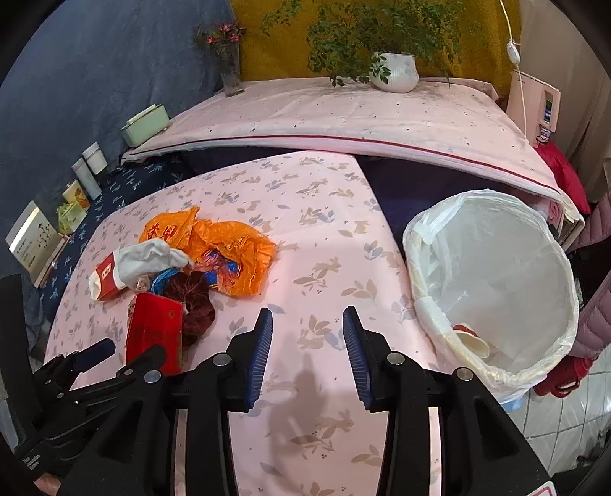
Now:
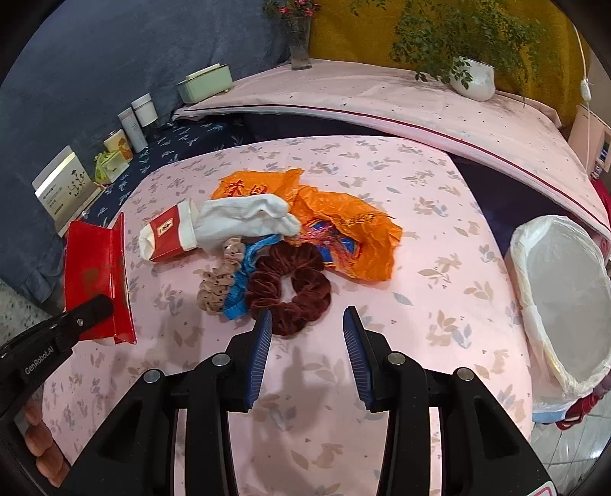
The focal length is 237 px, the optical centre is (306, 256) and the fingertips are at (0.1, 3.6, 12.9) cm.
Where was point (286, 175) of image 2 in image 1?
[189, 213]
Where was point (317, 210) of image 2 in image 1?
[208, 241]
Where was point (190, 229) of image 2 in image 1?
[117, 271]
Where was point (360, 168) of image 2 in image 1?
[258, 191]
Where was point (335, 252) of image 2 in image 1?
[221, 274]
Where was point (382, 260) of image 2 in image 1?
[251, 276]
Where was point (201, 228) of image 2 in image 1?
[121, 271]
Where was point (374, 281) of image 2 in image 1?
[249, 295]
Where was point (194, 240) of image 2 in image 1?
[121, 280]
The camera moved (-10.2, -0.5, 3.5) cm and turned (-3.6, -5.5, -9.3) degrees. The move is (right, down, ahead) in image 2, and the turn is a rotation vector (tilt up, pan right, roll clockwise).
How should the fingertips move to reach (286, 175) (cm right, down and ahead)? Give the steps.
Same point in image 1: (189, 213)
Lens distortion: too large to triangulate
Depth by eye: about 29.4 cm
Right of the camera: about -2.6 cm
Down from the camera: about -10.5 cm
Offset = (right, down, depth) - fingertips = (-2.6, -10.5, 29.4) - (0.1, 3.6, 12.9) = (-2.7, -14.1, 16.5) cm
Would the fingertips close on that exact spot? no
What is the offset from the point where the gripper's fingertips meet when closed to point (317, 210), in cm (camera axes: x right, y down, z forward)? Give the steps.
Same point in image 1: (208, 241)
Lens distortion: too large to triangulate
Depth by eye: about 25.6 cm
Right of the camera = (x - centre x) * depth / focal length = (317 - 306) * 25.6 / 237 = 1.2 cm
Down from the camera = (y - centre y) * depth / focal length = (210 - 256) * 25.6 / 237 = -5.0 cm
Offset = (right, down, depth) - fingertips = (1.2, -5.0, 25.6) - (0.1, 3.6, 12.9) = (1.1, -8.6, 12.7) cm
Would the fingertips close on that exact spot? no
